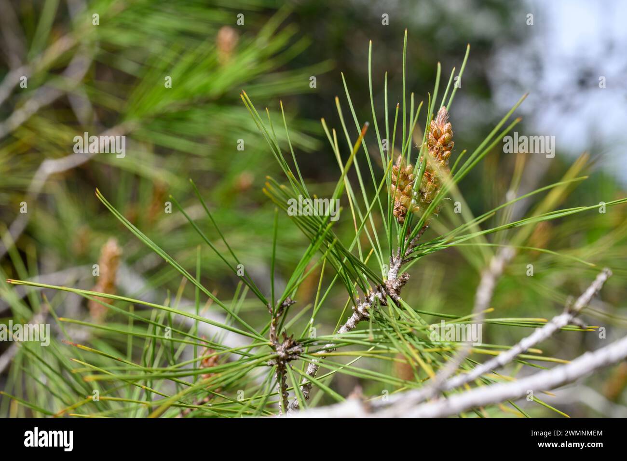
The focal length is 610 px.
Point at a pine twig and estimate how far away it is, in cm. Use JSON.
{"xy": [364, 310], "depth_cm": 18.4}
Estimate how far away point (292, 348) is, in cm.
17.9
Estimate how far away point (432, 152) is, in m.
0.18
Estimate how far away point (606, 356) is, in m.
0.13
